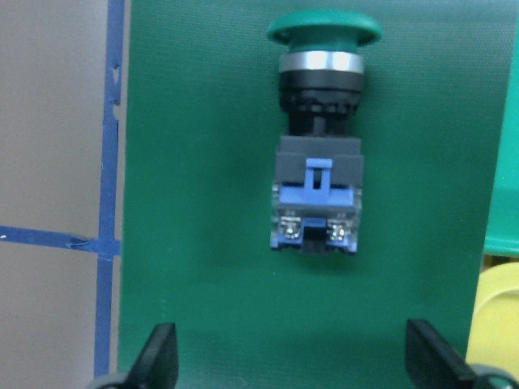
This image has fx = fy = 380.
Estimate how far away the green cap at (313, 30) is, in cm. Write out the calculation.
Real size ~ 3.9 cm
Opposite edges: (268, 30), (381, 30)
Size in pixels = 381 - 268 = 113 px
Distance from the camera = focal length * real size / size in pixels = 380 * 3.9 / 113 = 13.1 cm
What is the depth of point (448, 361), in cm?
11.3
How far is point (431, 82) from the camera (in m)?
0.146
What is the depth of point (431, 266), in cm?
15.3
